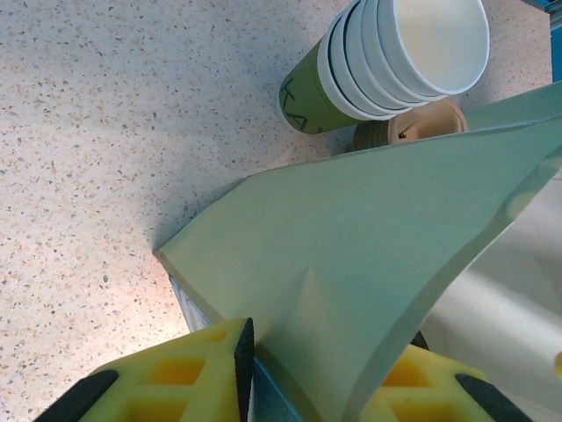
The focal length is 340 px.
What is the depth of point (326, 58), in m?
0.246
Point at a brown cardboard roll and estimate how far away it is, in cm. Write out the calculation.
Pixel: (440, 118)
Edges: (354, 134), (462, 113)
Size in pixels = sqrt((462 - 354)^2 + (134 - 113)^2) = 110 px
True size: about 11.0 cm
Depth = focal length * true size / size in pixels = 340 * 11.0 / 110 = 34.0 cm
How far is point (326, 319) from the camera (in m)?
0.083
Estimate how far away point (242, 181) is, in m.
0.325
